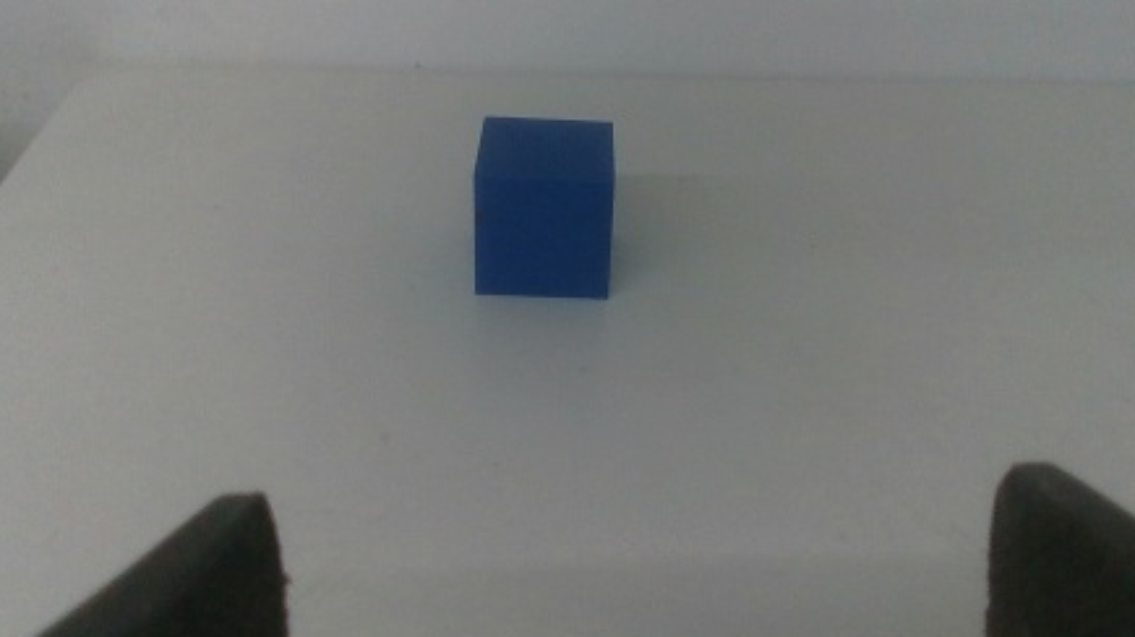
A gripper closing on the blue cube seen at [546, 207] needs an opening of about 5.0cm.
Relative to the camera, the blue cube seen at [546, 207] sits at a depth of 41.5cm.
